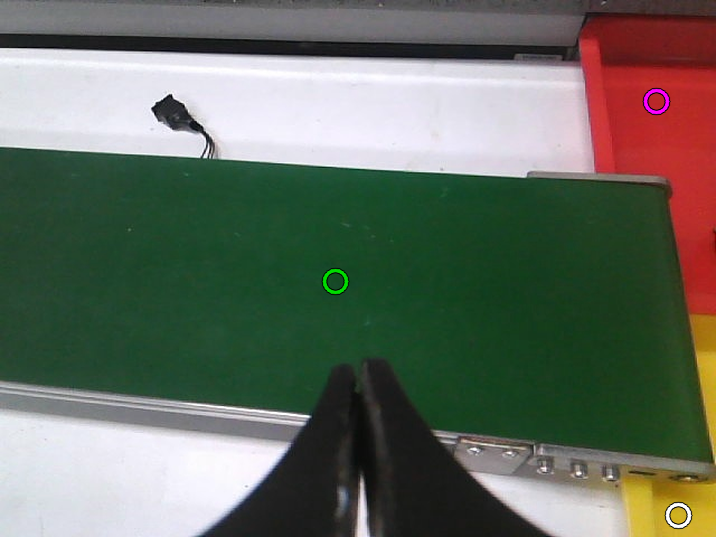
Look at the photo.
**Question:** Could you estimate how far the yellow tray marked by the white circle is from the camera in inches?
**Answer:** about 11.3 inches

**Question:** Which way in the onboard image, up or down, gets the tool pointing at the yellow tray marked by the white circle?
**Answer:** down

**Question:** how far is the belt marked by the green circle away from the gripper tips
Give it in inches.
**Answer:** about 6.9 inches

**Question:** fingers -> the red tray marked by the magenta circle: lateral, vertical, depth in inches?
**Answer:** right: 8.8 inches, up: 1.3 inches, forward: 13.4 inches

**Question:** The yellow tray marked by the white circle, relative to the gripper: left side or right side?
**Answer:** right

